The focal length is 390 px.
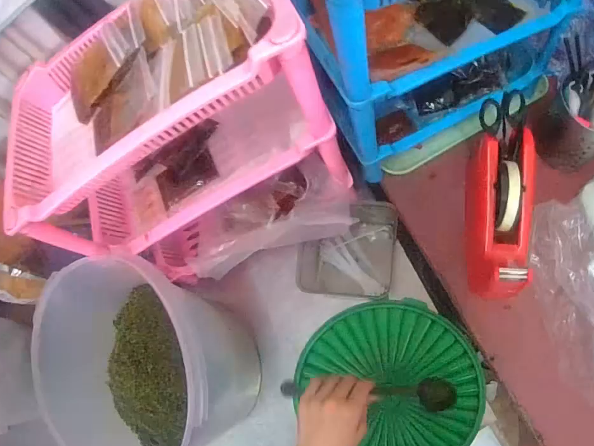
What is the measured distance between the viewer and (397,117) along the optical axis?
1.636ft

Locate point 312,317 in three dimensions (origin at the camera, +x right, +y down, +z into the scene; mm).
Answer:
(18, 126, 514)

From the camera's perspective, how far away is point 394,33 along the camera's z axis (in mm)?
384

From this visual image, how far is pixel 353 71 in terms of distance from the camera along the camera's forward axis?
0.298m

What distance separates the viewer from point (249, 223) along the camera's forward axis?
468mm

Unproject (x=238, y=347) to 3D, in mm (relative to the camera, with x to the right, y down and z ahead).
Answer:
(-91, 175, 538)

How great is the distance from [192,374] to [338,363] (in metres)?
0.239

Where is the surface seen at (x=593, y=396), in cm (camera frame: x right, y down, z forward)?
(35.7, 22.8, 34.9)

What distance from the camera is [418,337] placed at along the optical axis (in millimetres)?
465

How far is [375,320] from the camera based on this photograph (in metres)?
0.488

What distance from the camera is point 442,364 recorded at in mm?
446

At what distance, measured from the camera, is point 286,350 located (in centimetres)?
51.8

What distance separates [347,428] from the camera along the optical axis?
36.1 cm
